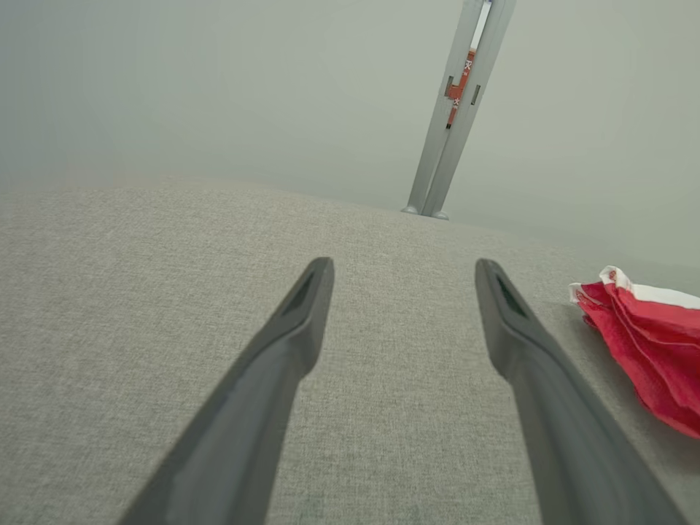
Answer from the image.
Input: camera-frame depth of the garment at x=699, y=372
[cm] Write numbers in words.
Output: Twenty-one centimetres.
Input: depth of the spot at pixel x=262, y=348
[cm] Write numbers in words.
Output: Eight centimetres.
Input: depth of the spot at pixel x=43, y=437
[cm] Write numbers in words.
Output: Seventeen centimetres.
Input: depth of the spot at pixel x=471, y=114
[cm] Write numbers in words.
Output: Sixty-four centimetres.
